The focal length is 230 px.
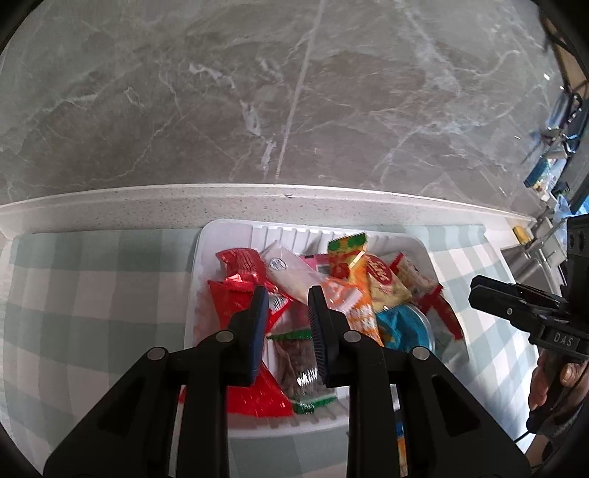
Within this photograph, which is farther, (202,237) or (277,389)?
(202,237)

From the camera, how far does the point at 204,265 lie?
19.5 centimetres

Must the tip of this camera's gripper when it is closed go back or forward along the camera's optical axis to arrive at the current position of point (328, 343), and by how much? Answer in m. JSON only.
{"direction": "back", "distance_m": 0.055}

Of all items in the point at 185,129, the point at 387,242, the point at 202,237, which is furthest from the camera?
the point at 387,242

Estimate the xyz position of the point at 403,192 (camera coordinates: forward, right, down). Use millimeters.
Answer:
(279, 159, -61)

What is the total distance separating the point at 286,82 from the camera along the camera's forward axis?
14.8 cm

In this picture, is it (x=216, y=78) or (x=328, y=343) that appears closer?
(x=328, y=343)

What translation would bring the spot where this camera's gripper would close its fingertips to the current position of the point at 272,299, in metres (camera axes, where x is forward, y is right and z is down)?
(0.049, -0.011, 0.016)

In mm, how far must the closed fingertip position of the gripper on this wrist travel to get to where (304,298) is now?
55

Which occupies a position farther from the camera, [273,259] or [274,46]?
[273,259]

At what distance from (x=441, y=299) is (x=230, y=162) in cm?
26.1

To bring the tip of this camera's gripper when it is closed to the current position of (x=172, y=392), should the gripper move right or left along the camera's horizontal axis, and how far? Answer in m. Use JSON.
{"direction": "left", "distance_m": 0.040}

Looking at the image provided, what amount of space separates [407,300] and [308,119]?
0.638 ft

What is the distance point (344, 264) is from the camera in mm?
191

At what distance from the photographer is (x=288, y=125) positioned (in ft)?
0.59

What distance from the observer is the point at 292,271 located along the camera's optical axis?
0.647 ft

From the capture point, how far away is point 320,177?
235 mm

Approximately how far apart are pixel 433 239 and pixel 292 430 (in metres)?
0.34

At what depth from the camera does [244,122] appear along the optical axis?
0.559 feet

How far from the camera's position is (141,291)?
185 millimetres

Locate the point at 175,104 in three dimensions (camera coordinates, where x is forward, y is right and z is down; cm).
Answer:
(14.2, -8.8, -10.4)

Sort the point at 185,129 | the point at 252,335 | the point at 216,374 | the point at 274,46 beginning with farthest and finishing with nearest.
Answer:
the point at 185,129 > the point at 274,46 > the point at 252,335 > the point at 216,374

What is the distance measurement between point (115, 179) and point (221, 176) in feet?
0.38

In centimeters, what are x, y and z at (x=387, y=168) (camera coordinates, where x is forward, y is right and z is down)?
(24.0, 11.7, -7.9)

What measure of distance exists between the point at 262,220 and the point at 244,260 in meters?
0.06

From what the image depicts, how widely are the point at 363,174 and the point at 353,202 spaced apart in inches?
1.39

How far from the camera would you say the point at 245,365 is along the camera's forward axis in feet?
0.23
